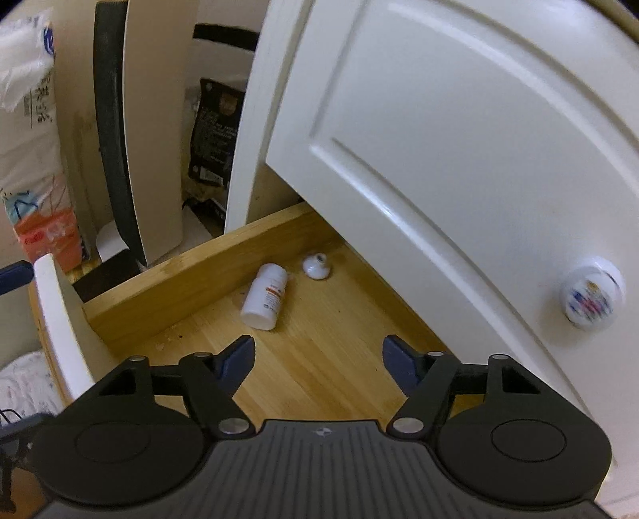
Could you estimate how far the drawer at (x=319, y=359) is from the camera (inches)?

approximately 10.5 in

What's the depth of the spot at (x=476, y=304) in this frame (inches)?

approximately 5.5 in

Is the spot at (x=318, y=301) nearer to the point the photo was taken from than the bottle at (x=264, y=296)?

no

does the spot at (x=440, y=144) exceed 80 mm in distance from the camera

yes

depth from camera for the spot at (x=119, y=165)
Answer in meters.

approximately 0.287 m

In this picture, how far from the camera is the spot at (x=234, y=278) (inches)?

approximately 10.3 in

